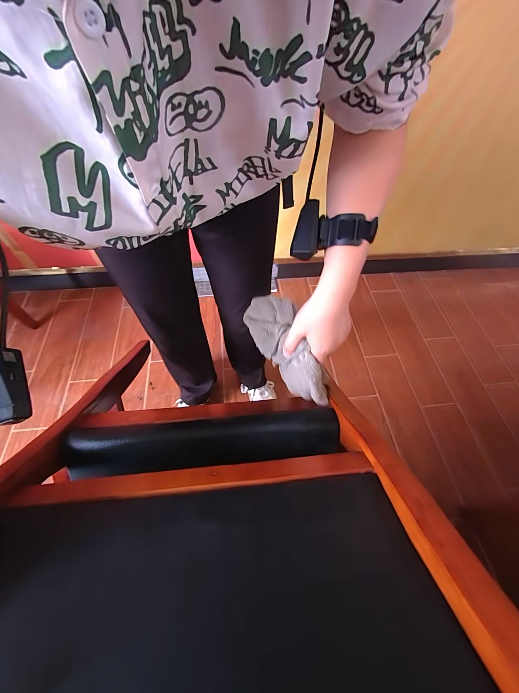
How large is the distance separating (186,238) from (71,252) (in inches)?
34.10

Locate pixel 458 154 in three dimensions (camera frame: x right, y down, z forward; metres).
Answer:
(0.861, -0.827, 1.169)

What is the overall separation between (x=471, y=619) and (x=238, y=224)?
0.52 meters

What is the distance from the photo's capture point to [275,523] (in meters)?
0.40

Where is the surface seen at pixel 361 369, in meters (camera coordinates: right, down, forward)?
(0.417, 0.093, 1.111)

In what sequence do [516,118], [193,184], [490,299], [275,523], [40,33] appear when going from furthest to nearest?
[490,299]
[516,118]
[275,523]
[193,184]
[40,33]

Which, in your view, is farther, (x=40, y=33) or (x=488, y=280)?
(x=488, y=280)

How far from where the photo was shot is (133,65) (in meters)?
0.14

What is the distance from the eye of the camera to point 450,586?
0.610ft

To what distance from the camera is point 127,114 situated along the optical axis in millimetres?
151

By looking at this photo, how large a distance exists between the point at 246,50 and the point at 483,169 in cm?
148.9

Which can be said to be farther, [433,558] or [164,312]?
[164,312]

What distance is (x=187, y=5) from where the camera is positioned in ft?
0.46

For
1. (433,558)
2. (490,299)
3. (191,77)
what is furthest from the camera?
(490,299)

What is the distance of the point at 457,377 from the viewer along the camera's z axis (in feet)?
3.52

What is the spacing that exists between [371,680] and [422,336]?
1143mm

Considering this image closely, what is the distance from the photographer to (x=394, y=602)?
1.014ft

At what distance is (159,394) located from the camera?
102.8 centimetres

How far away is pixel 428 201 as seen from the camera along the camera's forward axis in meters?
1.39

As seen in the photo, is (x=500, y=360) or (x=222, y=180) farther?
(x=500, y=360)

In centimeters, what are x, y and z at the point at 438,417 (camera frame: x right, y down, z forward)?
(65.7, 26.0, 99.3)

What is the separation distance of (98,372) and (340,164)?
108.8 cm

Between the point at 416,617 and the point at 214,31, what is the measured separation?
1.728 feet
